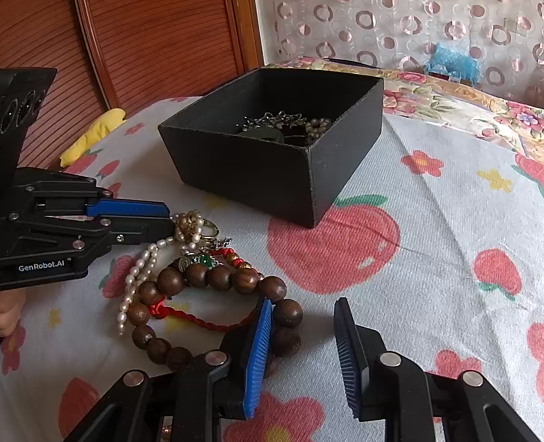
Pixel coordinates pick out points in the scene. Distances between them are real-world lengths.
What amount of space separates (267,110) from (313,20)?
2.002m

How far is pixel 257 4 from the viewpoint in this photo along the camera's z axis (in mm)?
1737

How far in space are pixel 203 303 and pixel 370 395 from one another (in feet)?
0.339

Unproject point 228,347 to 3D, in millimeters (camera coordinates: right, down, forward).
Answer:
(-15, 41, 82)

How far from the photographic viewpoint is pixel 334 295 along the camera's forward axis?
13.2 cm

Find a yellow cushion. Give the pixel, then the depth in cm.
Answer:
(92, 133), 54.7 cm

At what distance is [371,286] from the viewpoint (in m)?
0.131

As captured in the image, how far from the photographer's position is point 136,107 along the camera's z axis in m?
0.864

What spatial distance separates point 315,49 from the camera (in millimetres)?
1835

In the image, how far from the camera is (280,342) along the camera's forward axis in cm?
11.3

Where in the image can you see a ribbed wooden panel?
(139, 17)

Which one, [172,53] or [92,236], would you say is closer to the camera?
[92,236]

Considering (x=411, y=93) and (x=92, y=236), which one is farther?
(x=411, y=93)

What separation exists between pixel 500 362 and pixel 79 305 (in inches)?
10.23

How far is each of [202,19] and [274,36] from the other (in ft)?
3.975

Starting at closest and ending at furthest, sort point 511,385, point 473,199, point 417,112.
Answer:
point 511,385 < point 473,199 < point 417,112

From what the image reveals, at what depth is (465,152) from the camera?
0.194 m

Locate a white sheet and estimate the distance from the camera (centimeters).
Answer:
(461, 223), 14.5 centimeters

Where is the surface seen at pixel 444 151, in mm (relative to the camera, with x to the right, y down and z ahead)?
(146, -63, 199)

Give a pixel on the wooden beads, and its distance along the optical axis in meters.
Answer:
(214, 276), 0.136 meters

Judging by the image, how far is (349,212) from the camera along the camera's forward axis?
0.556 feet
